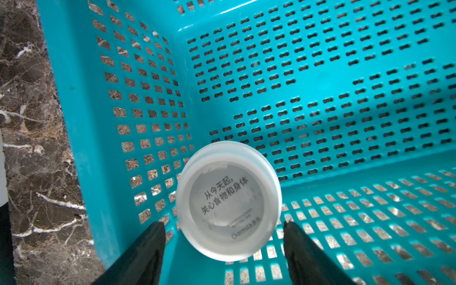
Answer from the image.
**Would cropping away the left half of this picture keep the part of the turquoise basket at (325, 81) in view?**
Yes.

**If an object sitting exactly at the photo's centre swapped places with the turquoise basket at (325, 81), which way would the turquoise basket at (325, 81) move, right or left?**
Left.

